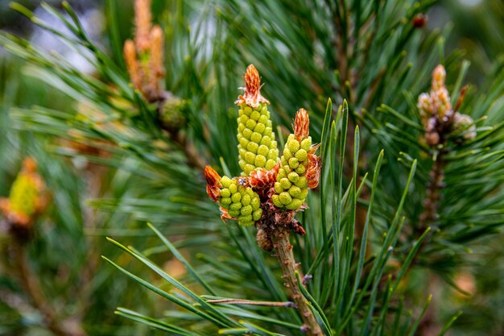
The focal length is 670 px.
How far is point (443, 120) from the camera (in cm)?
25.3
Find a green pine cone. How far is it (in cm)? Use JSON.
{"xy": [292, 175], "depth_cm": 19.9}
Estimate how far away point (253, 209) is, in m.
0.208
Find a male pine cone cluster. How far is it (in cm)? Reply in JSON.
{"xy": [264, 165], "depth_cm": 21.3}
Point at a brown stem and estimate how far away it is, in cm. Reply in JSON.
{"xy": [433, 192], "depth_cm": 27.4}
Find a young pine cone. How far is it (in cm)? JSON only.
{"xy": [254, 127], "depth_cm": 20.9}
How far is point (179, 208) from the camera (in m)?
0.323
